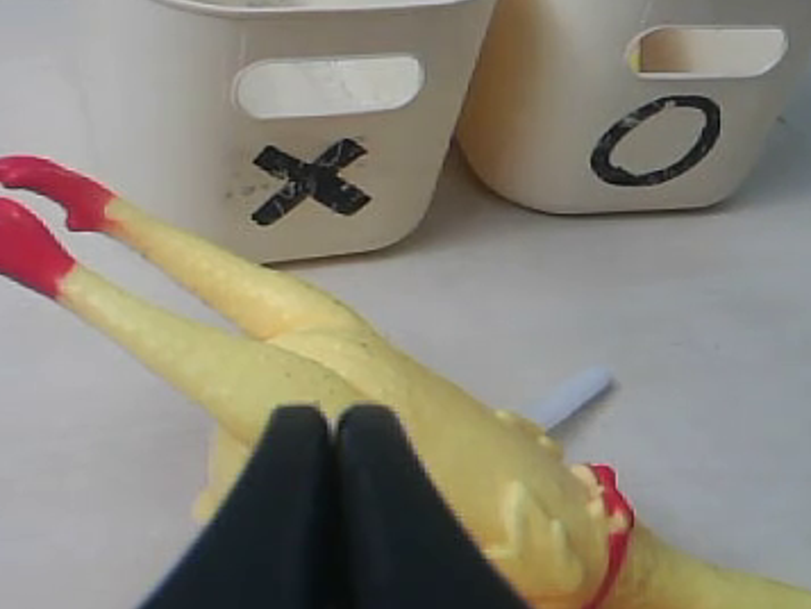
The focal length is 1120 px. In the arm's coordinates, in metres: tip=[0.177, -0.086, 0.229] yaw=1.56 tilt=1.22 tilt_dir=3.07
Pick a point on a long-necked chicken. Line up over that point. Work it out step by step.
Long-necked chicken: pixel (419, 398)
Going straight down, the gripper lands: below the picture
Gap right in the picture ≈ 0.053 m
Gap up in the picture ≈ 0.136 m
Picture right, in the arm's axes = (cos(yaw), sin(yaw)) = (cos(1.56), sin(1.56)) = (0.011, 1.000)
Picture up, in the arm's axes = (-sin(yaw), cos(yaw)) = (-1.000, 0.011)
Move = gap right × picture right + gap up × picture up = 0.053 × (0.011, 1.000) + 0.136 × (-1.000, 0.011) = (-0.135, 0.054) m
New position = tip + move = (0.177, -0.086) + (-0.135, 0.054) = (0.042, -0.032) m
Length of the move = √((-0.135)² + 0.054²) = 0.145 m
Lined up to begin with (within 0.02 m)? 0.145 ≥ 0.02, so no
